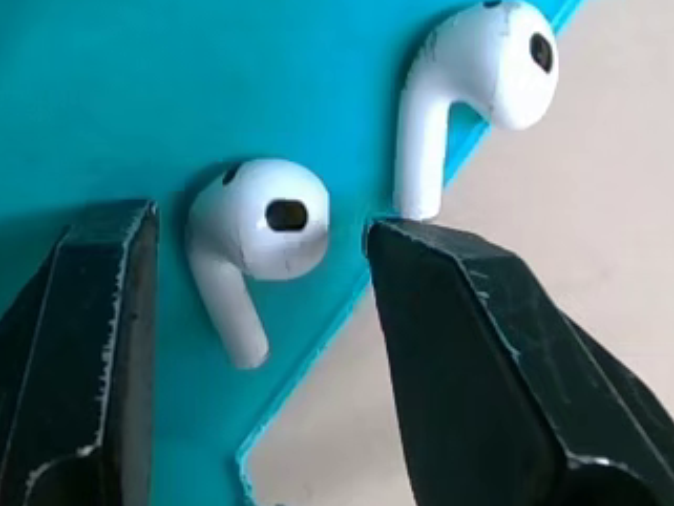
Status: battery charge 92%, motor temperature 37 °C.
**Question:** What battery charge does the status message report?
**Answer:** 92%

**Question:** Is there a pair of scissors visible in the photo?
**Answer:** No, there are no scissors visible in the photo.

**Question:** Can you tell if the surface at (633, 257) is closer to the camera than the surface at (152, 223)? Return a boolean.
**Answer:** False

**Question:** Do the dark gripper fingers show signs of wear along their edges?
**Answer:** Yes, they do.

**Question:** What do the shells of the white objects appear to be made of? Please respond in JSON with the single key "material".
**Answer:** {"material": "plastic"}

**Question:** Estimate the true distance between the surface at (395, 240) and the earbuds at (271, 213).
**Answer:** 1.6 cm

